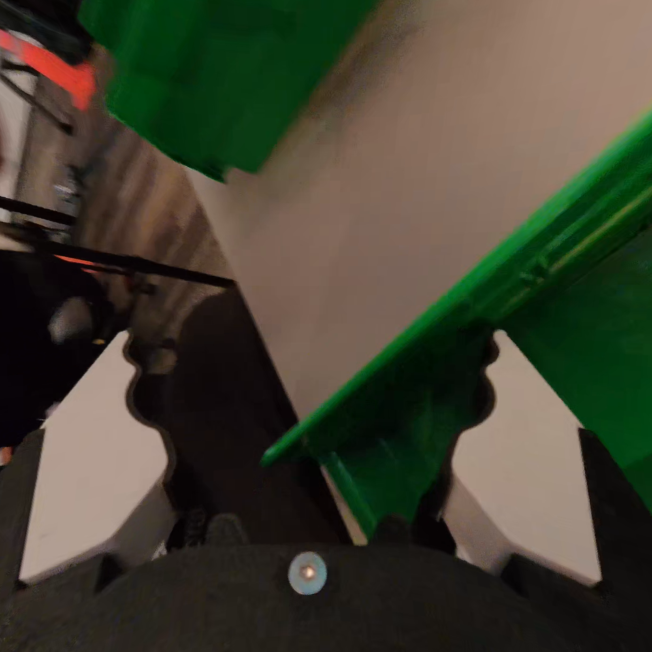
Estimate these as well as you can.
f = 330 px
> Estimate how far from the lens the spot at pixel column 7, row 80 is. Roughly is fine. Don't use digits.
One hundred six inches
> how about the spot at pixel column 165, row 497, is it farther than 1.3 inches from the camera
Yes
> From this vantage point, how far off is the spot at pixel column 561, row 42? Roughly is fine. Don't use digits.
Seven inches
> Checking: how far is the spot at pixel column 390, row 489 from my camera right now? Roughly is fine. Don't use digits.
Seven inches
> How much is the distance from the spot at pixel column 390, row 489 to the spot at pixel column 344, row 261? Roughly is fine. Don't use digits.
Six inches
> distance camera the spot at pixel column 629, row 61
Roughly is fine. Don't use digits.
Seven inches
